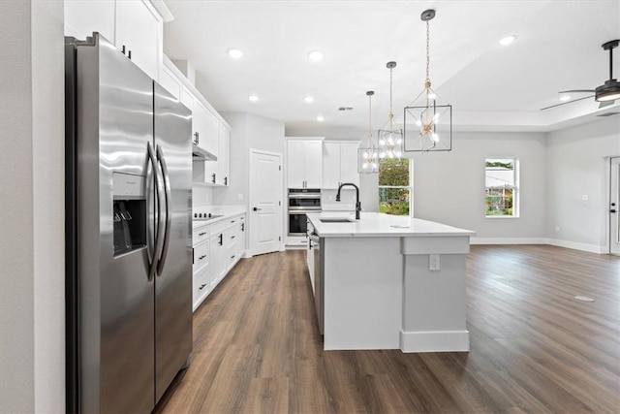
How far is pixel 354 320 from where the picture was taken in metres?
2.32

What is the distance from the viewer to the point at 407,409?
1.64 m

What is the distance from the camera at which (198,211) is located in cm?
495

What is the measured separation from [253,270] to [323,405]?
3293 millimetres

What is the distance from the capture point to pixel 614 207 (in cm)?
621

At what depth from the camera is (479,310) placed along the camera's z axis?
3074mm

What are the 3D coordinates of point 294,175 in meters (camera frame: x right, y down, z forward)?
(-0.34, -0.70, 6.83)

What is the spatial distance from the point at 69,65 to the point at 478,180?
26.8ft

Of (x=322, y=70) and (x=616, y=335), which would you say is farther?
(x=322, y=70)

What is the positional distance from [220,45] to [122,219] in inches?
111

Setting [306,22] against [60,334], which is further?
[306,22]

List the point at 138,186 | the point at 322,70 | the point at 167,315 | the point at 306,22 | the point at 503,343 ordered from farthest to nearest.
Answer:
the point at 322,70, the point at 306,22, the point at 503,343, the point at 167,315, the point at 138,186

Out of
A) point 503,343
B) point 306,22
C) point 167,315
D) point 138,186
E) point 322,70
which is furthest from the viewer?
point 322,70

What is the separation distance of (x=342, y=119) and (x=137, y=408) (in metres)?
6.24

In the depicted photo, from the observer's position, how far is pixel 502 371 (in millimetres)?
1997

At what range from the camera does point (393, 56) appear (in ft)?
12.2

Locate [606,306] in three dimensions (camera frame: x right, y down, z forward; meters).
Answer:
(3.11, 1.05, 3.15)

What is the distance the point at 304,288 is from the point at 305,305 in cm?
63

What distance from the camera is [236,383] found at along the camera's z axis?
74.1 inches

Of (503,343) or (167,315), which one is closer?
(167,315)

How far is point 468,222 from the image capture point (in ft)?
24.7

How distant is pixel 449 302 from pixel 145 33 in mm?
2979

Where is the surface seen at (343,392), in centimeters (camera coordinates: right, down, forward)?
(20, 111, 180)
